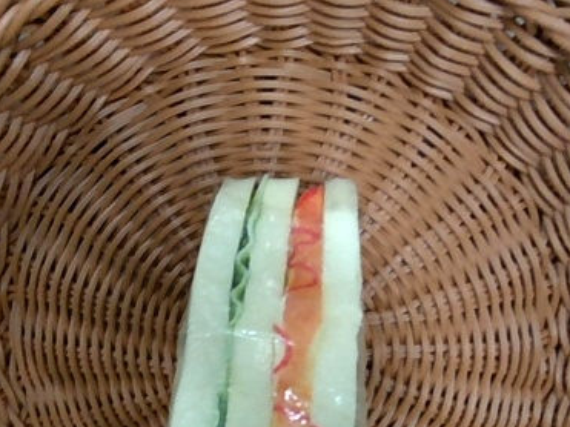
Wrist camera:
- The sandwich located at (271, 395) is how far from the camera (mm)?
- 159 millimetres.
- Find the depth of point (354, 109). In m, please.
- Its depth is about 0.220 metres.
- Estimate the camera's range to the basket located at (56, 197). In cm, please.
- That's 22.7 centimetres.
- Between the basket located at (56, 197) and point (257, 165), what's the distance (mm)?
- It's about 80 millimetres.
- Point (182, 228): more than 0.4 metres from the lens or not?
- No.
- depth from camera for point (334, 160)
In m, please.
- Around 0.219 metres.
